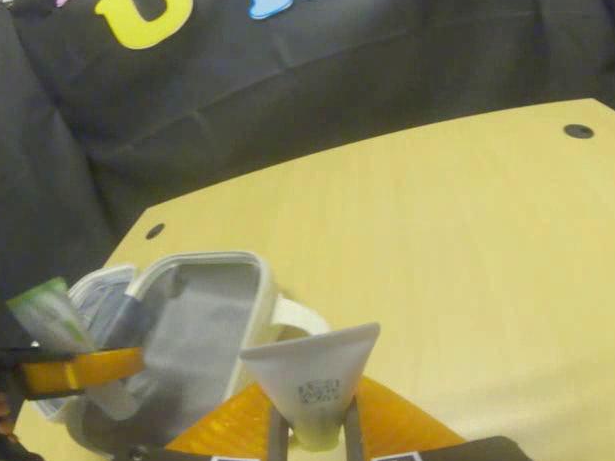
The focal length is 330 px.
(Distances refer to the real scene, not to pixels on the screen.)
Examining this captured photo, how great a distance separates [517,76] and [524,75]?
0.067 ft

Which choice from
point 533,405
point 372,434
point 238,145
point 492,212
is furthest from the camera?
point 238,145

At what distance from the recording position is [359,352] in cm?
9.3

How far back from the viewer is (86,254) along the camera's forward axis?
3.411 feet

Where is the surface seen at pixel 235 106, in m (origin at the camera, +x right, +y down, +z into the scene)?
(-0.184, -0.359, 0.745)

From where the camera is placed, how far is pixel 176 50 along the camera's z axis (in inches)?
26.09

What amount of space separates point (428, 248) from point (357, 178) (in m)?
0.215

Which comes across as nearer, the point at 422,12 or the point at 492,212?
the point at 492,212

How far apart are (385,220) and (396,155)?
18.2 cm

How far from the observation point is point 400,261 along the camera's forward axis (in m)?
0.339

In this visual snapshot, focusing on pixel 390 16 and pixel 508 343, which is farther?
pixel 390 16

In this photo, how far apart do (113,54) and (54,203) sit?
63.8cm

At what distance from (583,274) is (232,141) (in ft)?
2.695

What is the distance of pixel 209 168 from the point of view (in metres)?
0.885

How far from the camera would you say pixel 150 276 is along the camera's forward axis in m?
0.370

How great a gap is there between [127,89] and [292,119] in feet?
1.719

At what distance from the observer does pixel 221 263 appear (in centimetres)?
35.8

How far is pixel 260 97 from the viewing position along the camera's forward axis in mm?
718

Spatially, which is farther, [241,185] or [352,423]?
[241,185]

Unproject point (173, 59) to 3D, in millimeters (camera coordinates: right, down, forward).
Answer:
(-356, -515, 680)

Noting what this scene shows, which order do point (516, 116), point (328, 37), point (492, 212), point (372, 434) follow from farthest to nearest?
point (328, 37)
point (516, 116)
point (492, 212)
point (372, 434)

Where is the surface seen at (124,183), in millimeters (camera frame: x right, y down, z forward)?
(-639, -188, 976)

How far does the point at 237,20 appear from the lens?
1.941 feet
